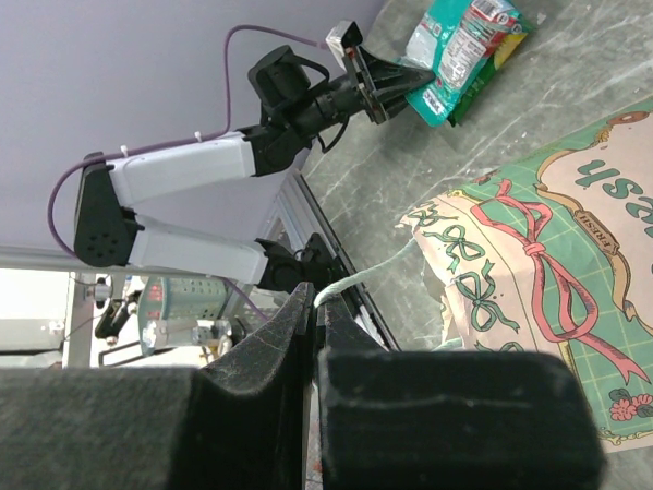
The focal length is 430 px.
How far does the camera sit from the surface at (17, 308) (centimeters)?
237.4 centimeters.
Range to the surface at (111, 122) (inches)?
29.0 inches.
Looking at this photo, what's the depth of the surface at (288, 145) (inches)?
23.2 inches.
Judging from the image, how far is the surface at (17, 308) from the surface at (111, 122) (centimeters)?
218.1 centimeters.
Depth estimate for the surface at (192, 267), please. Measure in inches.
24.0 inches.
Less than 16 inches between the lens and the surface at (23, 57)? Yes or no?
No.
